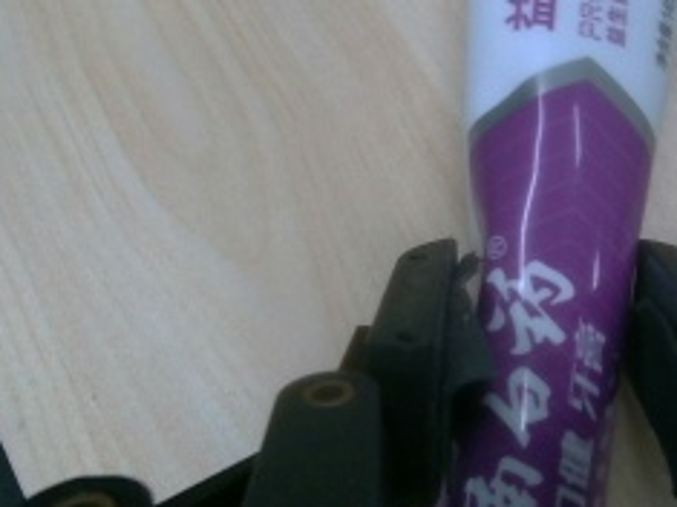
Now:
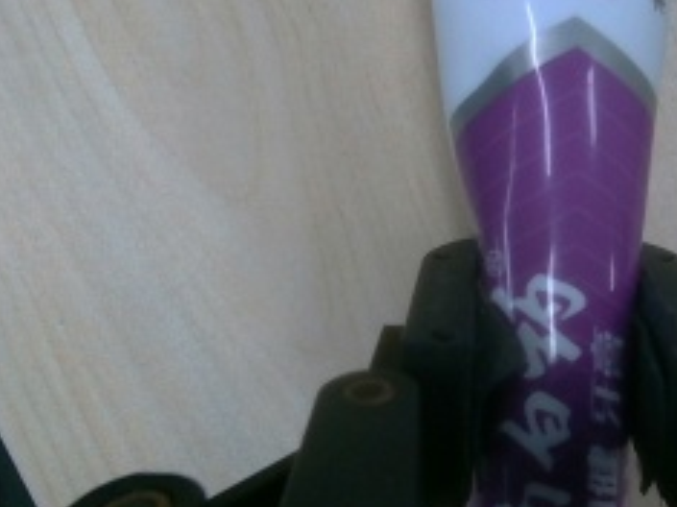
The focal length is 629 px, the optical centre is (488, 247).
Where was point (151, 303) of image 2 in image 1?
[174, 369]
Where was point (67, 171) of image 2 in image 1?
[102, 258]
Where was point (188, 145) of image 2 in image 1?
[205, 221]
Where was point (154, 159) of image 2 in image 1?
[176, 237]
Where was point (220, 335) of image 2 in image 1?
[238, 391]
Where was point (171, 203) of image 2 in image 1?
[191, 273]
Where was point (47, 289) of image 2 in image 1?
[82, 368]
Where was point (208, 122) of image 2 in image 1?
[221, 198]
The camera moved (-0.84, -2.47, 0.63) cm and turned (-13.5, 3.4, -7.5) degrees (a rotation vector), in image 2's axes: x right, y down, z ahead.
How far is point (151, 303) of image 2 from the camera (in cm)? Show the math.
In image 1: (174, 369)
Lens distortion: small
Without the rotation = (174, 369) rotated by (13.5, -3.4, 7.5) degrees = (125, 176)
Shift in y = 176 − 303 = -127 px
Pixels from centre = 176 − 247 = -71 px
Depth = (focal length × move down − pixels from centre × move ahead) ÷ shift = (629 × (-2.47) − (-71) × 0.63) ÷ (-127) = (-1553.63 − (-44.73)) ÷ (-127) = -1508.9 ÷ (-127) = 11.9 cm
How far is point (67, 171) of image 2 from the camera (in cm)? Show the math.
In image 1: (102, 258)
Lens distortion: small
Without the rotation = (102, 258) rotated by (13.5, -3.4, 7.5) degrees = (46, 48)
Shift in y = 48 − 171 = -123 px
Pixels from centre = 48 − 247 = -199 px
Depth = (focal length × move down − pixels from centre × move ahead) ÷ shift = (629 × (-2.47) − (-199) × 0.63) ÷ (-123) = (-1553.63 − (-125.37)) ÷ (-123) = -1428.26 ÷ (-123) = 11.6 cm
